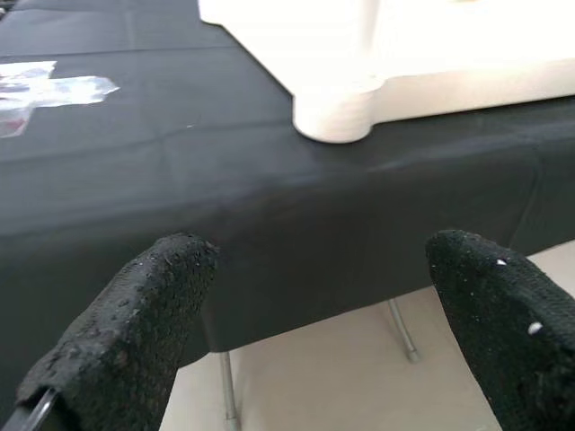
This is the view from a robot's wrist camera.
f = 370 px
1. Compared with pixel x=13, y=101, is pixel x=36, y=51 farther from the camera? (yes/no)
yes
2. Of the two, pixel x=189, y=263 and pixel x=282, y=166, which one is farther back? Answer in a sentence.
Pixel x=282, y=166 is farther.
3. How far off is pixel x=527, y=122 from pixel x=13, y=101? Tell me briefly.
roughly 36.0 cm
